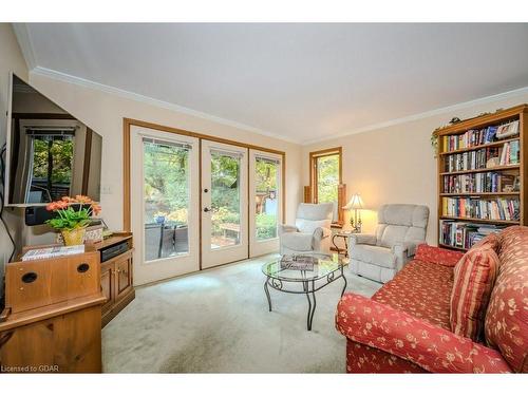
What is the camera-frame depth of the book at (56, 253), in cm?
119.7
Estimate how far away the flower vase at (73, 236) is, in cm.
142.0
